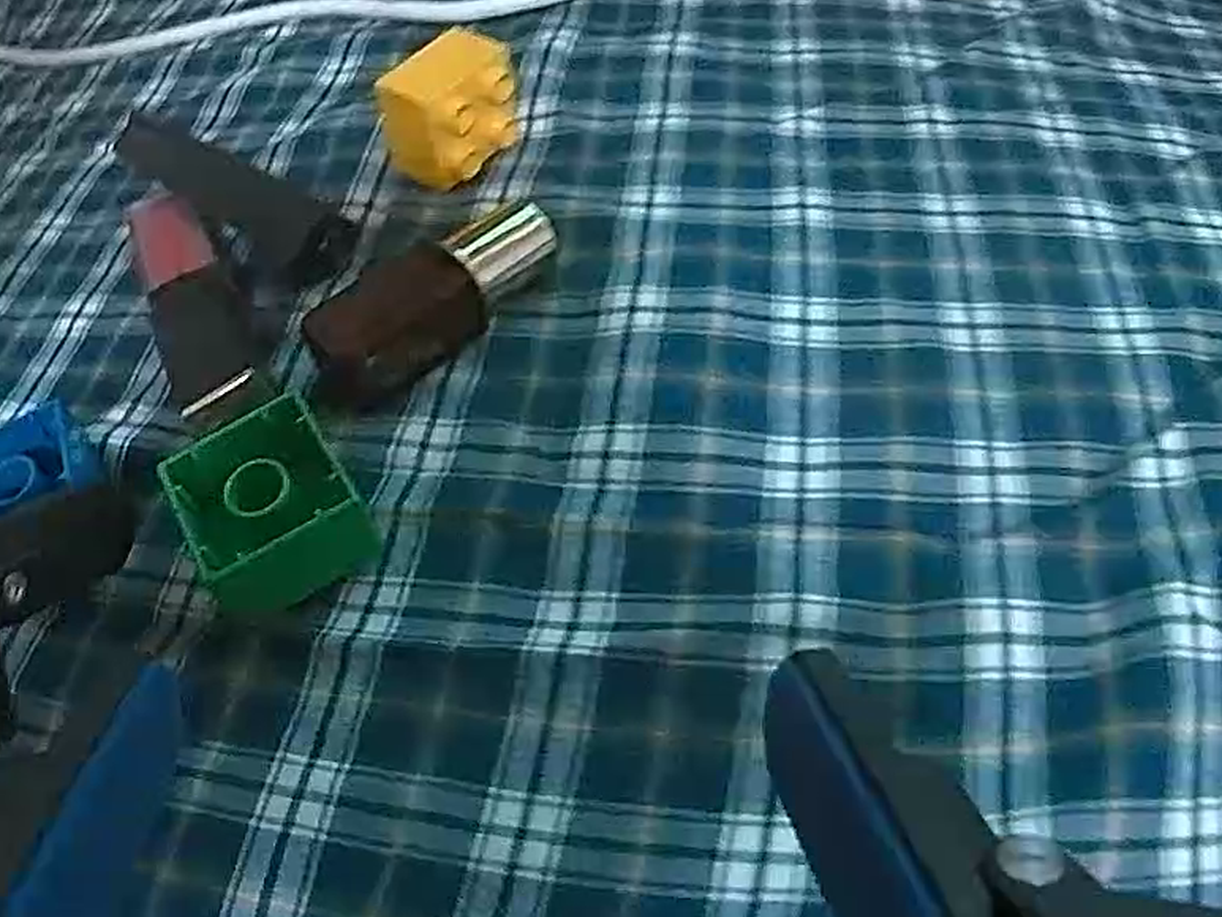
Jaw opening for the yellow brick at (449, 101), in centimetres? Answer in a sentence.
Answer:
Side to side, the width of the yellow brick at (449, 101) is about 3.9 centimetres.
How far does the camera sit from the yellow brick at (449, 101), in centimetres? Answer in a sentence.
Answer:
Measured from the camera, the yellow brick at (449, 101) is 24.1 centimetres away.
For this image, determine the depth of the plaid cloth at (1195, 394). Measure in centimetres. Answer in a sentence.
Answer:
From where the picture was taken, the plaid cloth at (1195, 394) is about 16.8 centimetres away.
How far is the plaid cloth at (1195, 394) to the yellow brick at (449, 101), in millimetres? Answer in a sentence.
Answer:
Measured in 3D, the distance from the plaid cloth at (1195, 394) to the yellow brick at (449, 101) is 192 millimetres.
